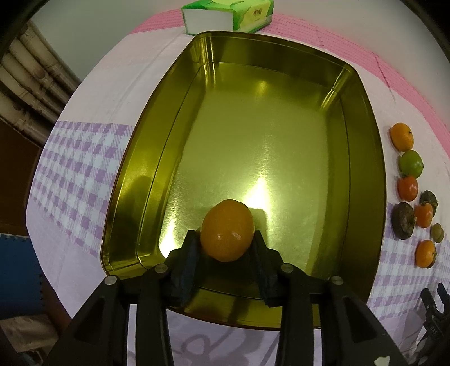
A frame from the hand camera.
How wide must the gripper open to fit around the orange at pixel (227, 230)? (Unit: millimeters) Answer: Roughly 33 mm.
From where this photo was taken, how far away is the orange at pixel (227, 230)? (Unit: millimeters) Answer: Roughly 99 mm.
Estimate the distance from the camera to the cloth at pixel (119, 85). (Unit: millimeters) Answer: Roughly 176 mm.
